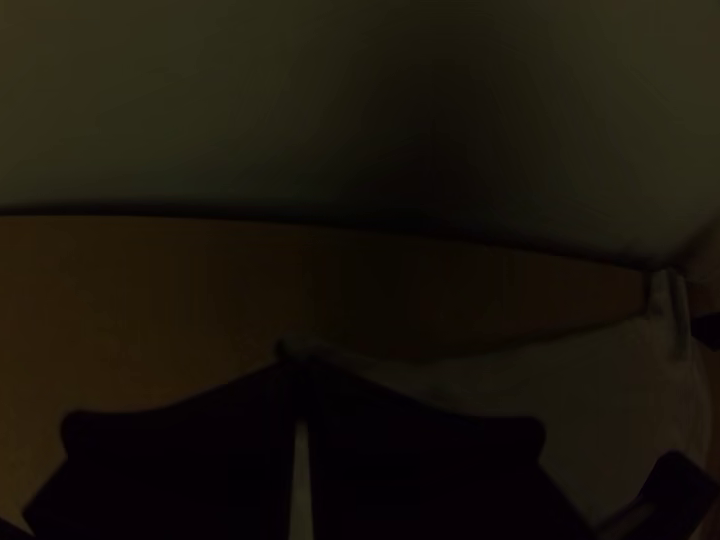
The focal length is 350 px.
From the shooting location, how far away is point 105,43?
3.51 inches

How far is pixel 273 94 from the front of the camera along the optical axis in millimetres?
139

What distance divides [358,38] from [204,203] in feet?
0.441

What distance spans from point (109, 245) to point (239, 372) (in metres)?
0.104

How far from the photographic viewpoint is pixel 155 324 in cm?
14.8

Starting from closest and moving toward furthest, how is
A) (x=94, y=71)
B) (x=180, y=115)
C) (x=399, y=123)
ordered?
1. (x=94, y=71)
2. (x=180, y=115)
3. (x=399, y=123)

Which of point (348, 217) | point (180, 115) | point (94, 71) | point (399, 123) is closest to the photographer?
point (94, 71)

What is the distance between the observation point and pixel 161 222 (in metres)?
0.173

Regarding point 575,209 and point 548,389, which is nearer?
point 548,389

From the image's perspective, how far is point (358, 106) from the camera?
15.4 cm

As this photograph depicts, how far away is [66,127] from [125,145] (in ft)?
0.121

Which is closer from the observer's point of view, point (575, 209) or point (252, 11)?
point (252, 11)

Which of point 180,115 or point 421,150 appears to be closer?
point 180,115

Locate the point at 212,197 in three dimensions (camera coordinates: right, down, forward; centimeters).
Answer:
(-8.9, -4.5, 19.4)

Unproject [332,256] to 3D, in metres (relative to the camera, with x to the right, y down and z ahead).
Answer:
(-0.016, -0.008, 0.197)

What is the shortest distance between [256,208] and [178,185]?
0.166ft

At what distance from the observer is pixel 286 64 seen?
0.412 feet

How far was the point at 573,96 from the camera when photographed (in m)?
0.151

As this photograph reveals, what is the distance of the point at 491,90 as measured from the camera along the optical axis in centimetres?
15.0

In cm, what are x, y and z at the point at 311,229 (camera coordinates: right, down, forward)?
(-2.8, -2.4, 20.1)

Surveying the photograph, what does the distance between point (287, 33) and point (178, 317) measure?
0.463ft

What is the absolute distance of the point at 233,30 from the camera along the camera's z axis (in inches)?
4.14

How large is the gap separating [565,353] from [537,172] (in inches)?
4.87
